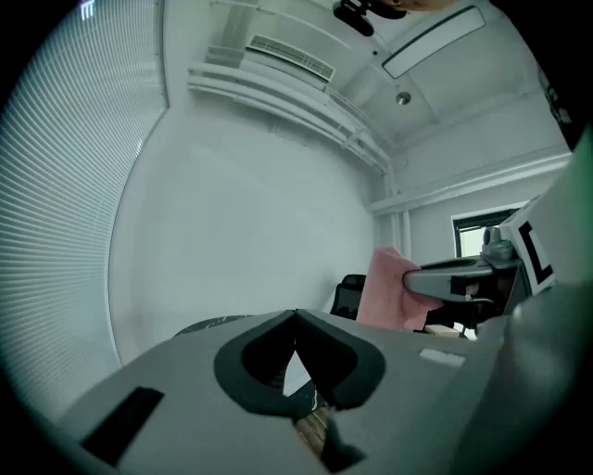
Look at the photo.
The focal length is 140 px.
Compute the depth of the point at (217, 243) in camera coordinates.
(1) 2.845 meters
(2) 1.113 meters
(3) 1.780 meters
(2) 1.113 meters

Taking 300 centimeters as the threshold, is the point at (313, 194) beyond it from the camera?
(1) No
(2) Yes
(1) No

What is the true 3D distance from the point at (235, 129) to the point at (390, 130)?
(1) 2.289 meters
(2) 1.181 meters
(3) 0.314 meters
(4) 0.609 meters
(1) 2.289 meters

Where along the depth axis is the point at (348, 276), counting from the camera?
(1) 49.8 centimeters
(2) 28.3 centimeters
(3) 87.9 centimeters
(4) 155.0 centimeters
(4) 155.0 centimeters

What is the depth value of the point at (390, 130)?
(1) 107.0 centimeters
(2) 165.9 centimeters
(2) 165.9 centimeters

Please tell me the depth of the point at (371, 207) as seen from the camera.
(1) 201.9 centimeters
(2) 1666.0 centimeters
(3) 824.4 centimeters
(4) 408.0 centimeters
(1) 201.9 centimeters

